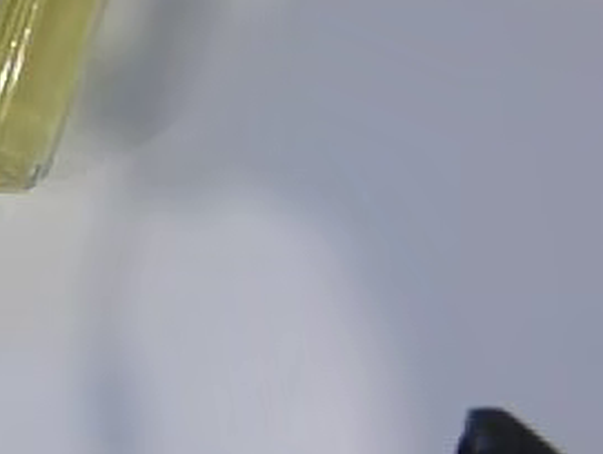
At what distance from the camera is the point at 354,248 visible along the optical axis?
0.319 m

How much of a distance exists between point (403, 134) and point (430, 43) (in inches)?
1.05

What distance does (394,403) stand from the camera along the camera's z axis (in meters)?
0.319

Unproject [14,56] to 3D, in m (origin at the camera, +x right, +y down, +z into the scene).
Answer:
(-0.073, -0.043, 0.271)

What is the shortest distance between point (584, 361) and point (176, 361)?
0.377 ft

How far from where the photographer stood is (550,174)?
1.032 ft

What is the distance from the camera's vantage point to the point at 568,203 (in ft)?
1.032

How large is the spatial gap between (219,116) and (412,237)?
66mm

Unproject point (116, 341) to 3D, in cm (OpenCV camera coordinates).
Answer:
(-5.5, 3.4, 32.4)

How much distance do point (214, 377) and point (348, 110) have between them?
8.7 cm

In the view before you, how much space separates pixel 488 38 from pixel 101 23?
112mm

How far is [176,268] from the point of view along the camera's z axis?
0.322 metres

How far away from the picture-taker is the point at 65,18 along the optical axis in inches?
11.45

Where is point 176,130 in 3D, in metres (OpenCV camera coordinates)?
(-0.037, -0.029, 0.321)

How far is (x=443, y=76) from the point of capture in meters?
0.316

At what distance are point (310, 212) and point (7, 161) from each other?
0.089 m

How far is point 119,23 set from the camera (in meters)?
0.322

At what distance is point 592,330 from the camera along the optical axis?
31.5 centimetres
